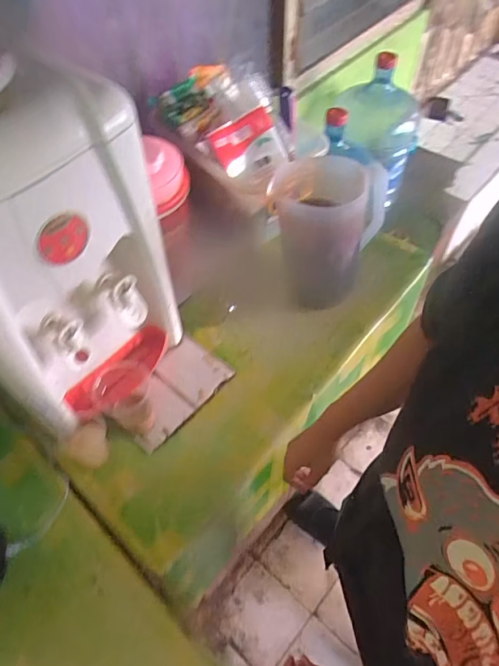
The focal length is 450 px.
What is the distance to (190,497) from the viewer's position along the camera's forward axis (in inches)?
28.78

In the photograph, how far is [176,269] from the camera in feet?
3.20

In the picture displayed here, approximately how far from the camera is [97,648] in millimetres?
583

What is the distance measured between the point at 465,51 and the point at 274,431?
195.7cm

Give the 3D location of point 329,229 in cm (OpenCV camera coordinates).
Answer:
(15.1, -19.5, 86.1)

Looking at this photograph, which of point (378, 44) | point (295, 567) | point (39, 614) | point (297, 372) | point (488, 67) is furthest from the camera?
point (488, 67)

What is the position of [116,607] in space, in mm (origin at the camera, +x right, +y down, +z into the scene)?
(-184, 380, 612)

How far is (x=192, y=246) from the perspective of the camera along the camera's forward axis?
0.93 m

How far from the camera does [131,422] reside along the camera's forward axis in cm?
73.5

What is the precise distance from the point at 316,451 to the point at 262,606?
839 mm

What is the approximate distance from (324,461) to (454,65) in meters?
1.87

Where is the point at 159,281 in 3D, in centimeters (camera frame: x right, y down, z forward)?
(-14.4, -8.2, 71.5)

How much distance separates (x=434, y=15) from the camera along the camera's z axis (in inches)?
62.72

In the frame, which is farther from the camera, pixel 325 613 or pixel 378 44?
pixel 378 44

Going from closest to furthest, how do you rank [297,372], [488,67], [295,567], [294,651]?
[297,372] → [294,651] → [295,567] → [488,67]

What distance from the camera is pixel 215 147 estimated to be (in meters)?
0.88

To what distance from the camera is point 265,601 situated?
4.038 ft

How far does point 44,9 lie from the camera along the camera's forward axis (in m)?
1.00

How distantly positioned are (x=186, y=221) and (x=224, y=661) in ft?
3.62

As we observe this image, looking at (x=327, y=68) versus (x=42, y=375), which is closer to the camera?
(x=42, y=375)

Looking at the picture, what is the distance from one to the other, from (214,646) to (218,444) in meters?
0.75

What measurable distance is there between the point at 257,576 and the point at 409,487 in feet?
3.79
